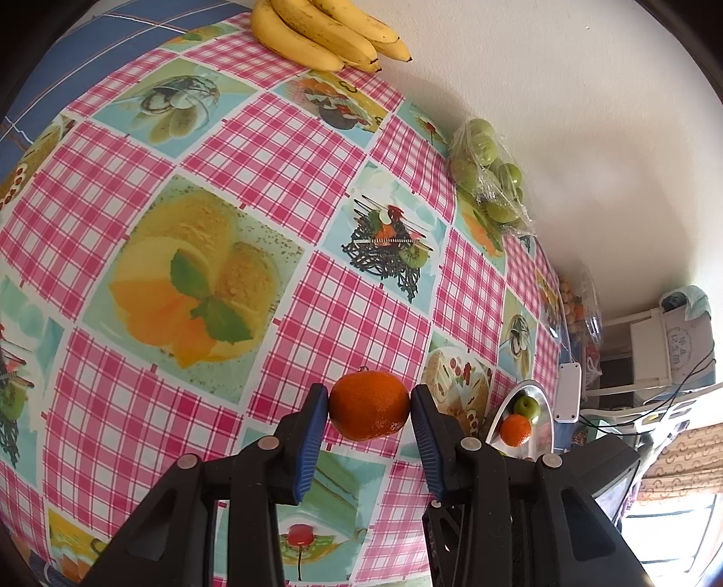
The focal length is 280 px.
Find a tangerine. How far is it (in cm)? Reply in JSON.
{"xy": [367, 402], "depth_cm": 11.2}
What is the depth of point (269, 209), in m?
0.180
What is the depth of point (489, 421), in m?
0.253
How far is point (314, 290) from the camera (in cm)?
19.1
